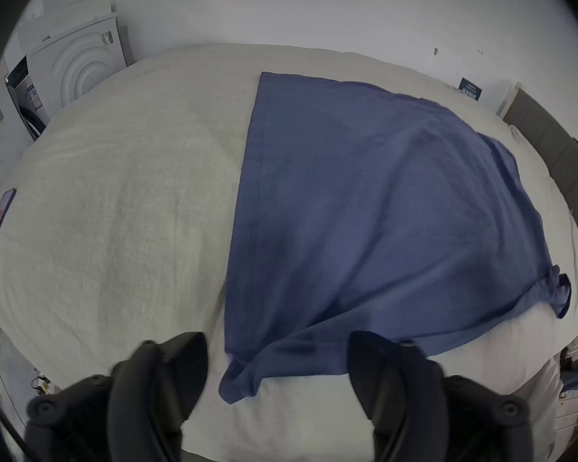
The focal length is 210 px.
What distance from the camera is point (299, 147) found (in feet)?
0.788

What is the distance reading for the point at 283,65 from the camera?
0.437m

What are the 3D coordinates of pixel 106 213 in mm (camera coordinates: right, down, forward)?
(-196, -21, 169)

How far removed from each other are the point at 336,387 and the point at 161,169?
0.891ft

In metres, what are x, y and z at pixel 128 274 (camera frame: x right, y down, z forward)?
(-0.137, 0.036, 0.143)

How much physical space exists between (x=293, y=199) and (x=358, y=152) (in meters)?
0.123

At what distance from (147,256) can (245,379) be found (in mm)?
128

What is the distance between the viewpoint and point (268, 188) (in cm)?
20.1

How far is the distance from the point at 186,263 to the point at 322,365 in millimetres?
130

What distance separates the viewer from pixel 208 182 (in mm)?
200

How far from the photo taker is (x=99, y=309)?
4.82 inches

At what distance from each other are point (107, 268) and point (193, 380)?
0.467ft

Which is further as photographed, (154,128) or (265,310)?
(154,128)

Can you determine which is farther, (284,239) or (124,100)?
(124,100)

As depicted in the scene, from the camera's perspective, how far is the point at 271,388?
0.388 feet

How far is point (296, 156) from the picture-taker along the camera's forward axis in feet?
0.757

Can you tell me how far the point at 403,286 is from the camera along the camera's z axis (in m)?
0.160

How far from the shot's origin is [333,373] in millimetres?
126

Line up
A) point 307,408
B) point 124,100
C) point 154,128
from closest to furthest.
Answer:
point 307,408 < point 154,128 < point 124,100

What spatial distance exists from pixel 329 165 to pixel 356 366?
0.201 meters

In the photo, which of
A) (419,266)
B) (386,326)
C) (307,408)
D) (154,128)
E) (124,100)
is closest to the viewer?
(307,408)

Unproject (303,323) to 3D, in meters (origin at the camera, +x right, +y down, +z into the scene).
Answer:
(0.011, 0.065, 0.139)

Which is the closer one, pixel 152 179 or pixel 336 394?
pixel 336 394
